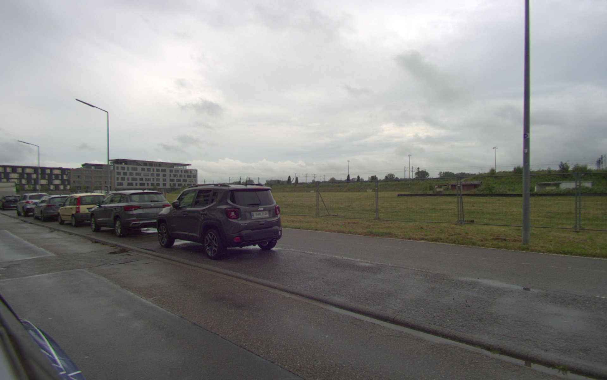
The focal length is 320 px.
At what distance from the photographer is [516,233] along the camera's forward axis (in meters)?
9.00

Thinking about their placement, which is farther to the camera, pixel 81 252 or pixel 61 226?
pixel 61 226

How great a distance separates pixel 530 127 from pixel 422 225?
4648 millimetres

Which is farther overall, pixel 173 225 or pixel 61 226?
pixel 61 226

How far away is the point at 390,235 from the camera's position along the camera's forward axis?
9.69 metres

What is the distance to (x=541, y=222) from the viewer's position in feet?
40.7

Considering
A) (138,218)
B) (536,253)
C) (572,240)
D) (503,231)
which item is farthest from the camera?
(138,218)

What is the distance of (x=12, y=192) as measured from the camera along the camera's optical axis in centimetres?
3642

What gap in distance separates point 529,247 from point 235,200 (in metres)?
6.83

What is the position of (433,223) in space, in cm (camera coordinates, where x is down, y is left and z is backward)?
(133, -543, -1271)

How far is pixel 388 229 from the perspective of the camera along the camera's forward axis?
1032 cm

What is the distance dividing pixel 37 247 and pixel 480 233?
43.1 feet

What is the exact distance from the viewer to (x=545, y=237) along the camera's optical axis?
8.41m

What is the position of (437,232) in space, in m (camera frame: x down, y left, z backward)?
(1.29, -4.23, -9.61)

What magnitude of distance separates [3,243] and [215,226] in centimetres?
815

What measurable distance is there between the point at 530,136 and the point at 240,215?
7275 millimetres

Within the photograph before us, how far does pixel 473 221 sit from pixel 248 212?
1029 cm

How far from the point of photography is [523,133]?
7.78 meters

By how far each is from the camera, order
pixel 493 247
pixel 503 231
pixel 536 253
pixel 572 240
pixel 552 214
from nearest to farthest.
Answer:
1. pixel 536 253
2. pixel 493 247
3. pixel 572 240
4. pixel 503 231
5. pixel 552 214

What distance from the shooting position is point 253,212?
23.2ft

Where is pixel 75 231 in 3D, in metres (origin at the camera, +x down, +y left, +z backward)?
(1.81, 9.95, -14.03)

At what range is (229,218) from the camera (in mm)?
6798

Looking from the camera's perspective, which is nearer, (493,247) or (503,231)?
(493,247)
